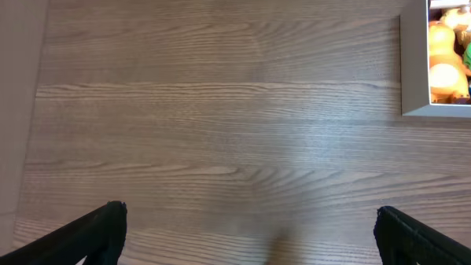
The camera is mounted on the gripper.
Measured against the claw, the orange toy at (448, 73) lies right.
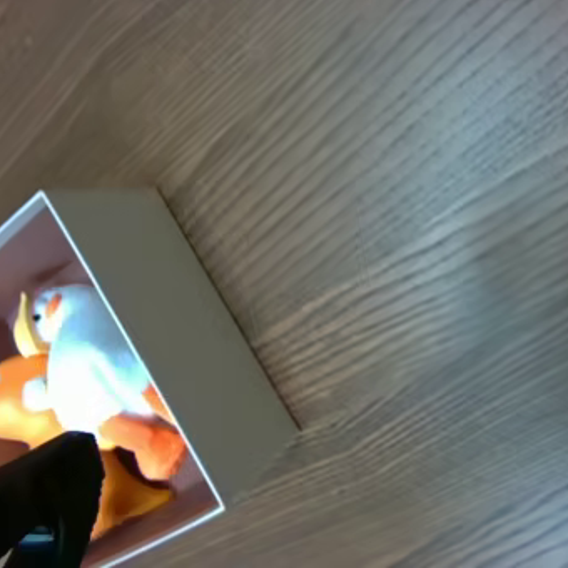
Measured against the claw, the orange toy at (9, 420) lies left.
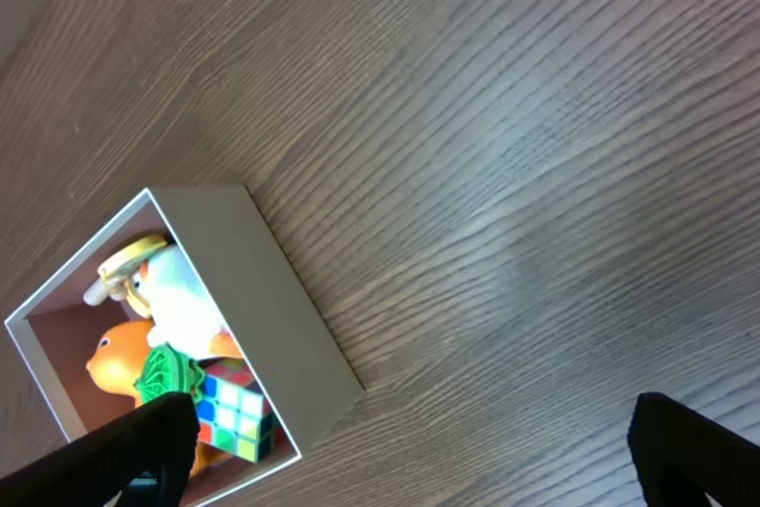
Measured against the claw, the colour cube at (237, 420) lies left.
